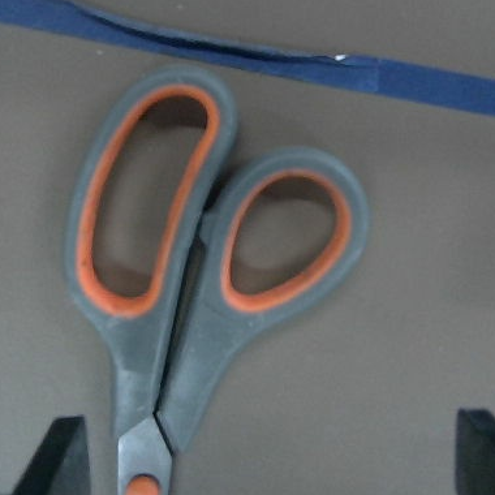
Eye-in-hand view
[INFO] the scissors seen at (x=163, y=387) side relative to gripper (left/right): left
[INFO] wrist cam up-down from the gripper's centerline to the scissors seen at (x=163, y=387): 0.006 metres up
